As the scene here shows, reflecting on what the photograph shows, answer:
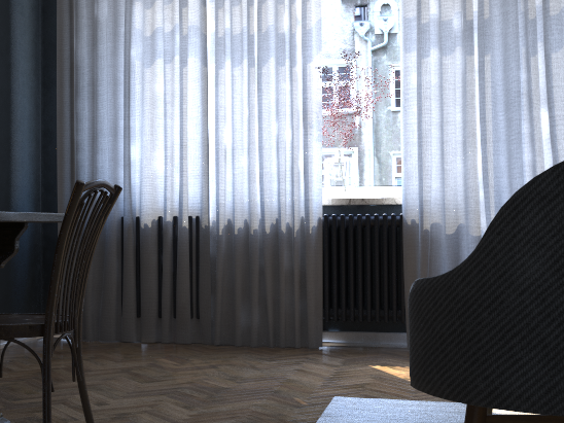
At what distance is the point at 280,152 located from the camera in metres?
5.13

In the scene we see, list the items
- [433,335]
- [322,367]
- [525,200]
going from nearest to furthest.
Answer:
[525,200] → [433,335] → [322,367]

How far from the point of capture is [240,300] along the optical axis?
5.17 m

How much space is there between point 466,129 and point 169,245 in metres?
1.78

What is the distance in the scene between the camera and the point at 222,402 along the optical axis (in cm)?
351

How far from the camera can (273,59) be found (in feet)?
17.1

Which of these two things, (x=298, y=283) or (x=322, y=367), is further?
(x=298, y=283)

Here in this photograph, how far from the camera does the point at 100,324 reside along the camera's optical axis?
536 cm

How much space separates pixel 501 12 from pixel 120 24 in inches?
85.1

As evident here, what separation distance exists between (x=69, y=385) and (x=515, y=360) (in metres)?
2.64

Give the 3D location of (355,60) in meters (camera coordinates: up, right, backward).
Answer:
(0.82, 0.40, -5.02)

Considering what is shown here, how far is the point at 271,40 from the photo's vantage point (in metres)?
5.20

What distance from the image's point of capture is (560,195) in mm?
1554

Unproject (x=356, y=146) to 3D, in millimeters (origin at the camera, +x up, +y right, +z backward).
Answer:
(385, 438, -5489)

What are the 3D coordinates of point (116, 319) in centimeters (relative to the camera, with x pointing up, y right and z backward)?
(-64, -98, -536)

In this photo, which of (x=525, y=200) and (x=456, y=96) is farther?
(x=456, y=96)

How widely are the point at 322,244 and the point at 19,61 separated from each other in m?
2.11

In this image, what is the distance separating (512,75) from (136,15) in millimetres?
2163

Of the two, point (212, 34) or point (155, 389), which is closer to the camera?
point (155, 389)

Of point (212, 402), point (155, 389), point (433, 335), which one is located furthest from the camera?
point (155, 389)

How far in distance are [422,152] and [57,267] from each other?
112 inches

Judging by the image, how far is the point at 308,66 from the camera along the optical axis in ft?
16.8

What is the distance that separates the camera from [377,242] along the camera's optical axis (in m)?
5.09
